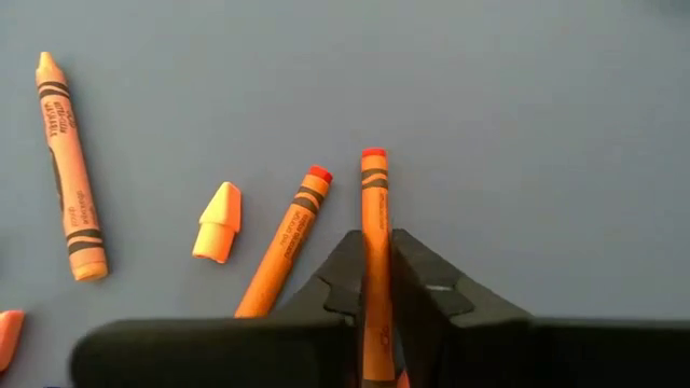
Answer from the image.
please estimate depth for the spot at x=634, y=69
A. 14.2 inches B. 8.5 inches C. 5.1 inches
C
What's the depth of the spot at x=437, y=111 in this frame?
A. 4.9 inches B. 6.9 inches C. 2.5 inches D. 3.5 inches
A
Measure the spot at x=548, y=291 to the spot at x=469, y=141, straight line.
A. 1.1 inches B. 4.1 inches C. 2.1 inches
C
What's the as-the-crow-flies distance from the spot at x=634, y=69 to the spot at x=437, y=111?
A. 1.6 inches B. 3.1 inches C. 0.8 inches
B
